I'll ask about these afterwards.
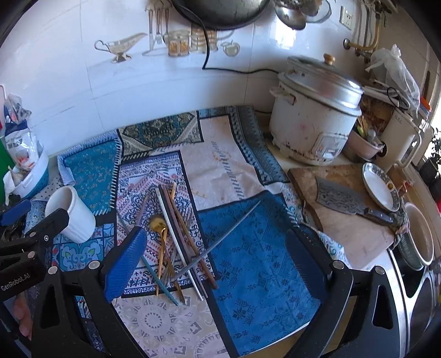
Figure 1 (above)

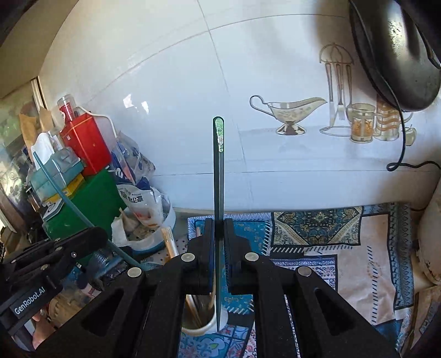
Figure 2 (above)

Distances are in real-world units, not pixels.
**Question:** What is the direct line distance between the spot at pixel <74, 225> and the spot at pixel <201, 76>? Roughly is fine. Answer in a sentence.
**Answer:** It's about 19 in.

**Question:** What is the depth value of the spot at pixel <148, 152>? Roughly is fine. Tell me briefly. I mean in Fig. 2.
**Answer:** Looks like 17 in.

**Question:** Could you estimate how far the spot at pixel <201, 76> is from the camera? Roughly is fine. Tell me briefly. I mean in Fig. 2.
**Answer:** Depth: 10 in.

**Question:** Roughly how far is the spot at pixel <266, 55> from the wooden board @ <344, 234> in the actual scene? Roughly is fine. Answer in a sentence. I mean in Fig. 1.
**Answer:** It's about 20 in.

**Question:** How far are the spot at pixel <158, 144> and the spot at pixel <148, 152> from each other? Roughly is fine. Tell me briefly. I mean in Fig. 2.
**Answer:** 2 in

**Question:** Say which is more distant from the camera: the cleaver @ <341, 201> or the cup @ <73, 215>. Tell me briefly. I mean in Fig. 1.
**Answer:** Farther: the cleaver

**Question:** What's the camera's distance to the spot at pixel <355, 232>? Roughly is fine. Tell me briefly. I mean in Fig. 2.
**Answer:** Somewhere near 12 in.

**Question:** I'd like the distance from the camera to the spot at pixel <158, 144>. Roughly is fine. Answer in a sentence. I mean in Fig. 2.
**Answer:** The depth is 16 in.

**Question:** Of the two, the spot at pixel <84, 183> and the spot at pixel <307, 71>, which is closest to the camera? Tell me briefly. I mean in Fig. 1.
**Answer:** Going with the spot at pixel <307, 71>.

